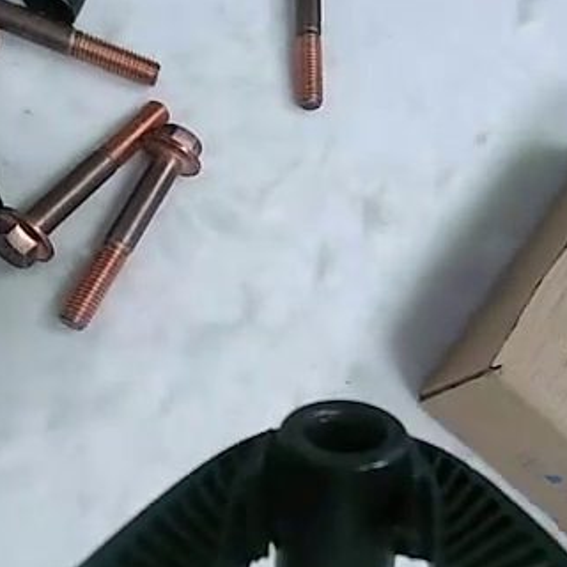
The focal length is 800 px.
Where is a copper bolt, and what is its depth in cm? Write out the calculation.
Pixel: (172, 146)
Edge pixels: (62, 308), (189, 132)
Apparent size = sqrt((189 - 62)^2 + (308 - 132)^2) = 217 px
True size: about 7.0 cm
Distance = focal length * true size / apparent size = 800 * 7.0 / 217 = 25.8 cm
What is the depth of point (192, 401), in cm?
25.1
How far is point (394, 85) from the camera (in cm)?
31.4
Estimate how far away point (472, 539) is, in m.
0.103
